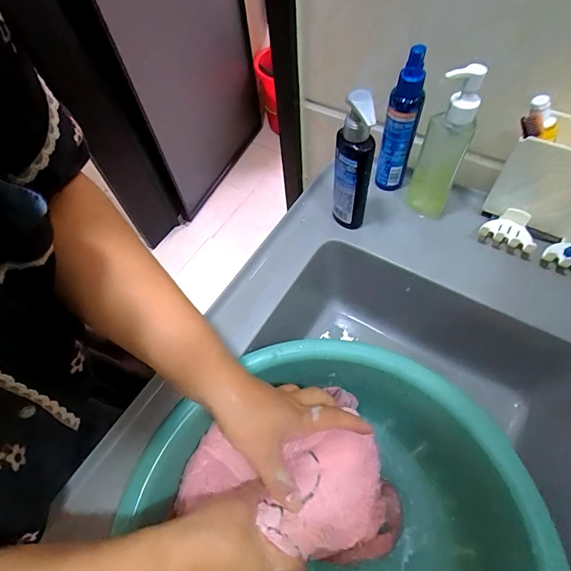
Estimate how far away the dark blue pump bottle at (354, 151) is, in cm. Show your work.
Edges: (360, 88), (349, 228)
Actual span ~ 15.3 cm
Span in the image = sqrt((360 - 349)**2 + (228 - 88)**2) = 140 px
Focal length ~ 360 px
Depth = focal length * actual span / span in the image = 360 * 15.3 / 140 = 39.3 cm
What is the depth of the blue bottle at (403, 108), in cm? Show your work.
Edges: (420, 43), (384, 190)
Actual span ~ 17.4 cm
Span in the image = sqrt((420 - 384)**2 + (190 - 43)**2) = 151 px
Depth = focal length * actual span / span in the image = 360 * 17.4 / 151 = 41.5 cm
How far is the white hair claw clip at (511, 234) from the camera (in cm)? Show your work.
Edges: (479, 227), (536, 247)
Actual span ~ 6.9 cm
Span in the image = sqrt((536 - 479)**2 + (247 - 227)**2) = 60 px
Depth = focal length * actual span / span in the image = 360 * 6.9 / 60 = 41.4 cm
